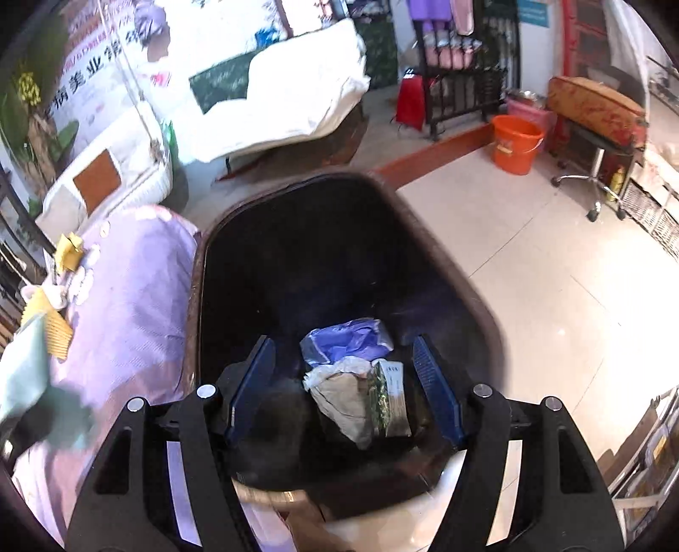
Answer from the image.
The packet at pixel 390,399 and the dark bin at pixel 195,297: distance? Use millimeters. Approximately 278 millimeters.
Which of these two is further from the camera: the blue wrapper at pixel 346,339, the packet at pixel 390,399? The blue wrapper.
Need the farther of the dark bin at pixel 195,297 and the surface at 228,256 from the camera. The surface at 228,256.
Which lies at a shorter distance from the camera: the surface at 481,210 or the surface at 314,213? The surface at 314,213.
